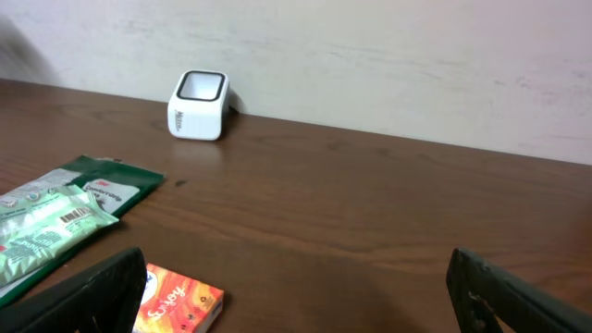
does the small white scanner fall within 31 centimeters of gripper tips
True or false?
false
Please find the distance between the barcode at (79, 213) and the gripper's fingertips. I need it in centimeters.
28.7
sideways + vertical offset from gripper axis to the red packet
I need it in centimeters. Use signs: + is left and up.
8.3, -11.3
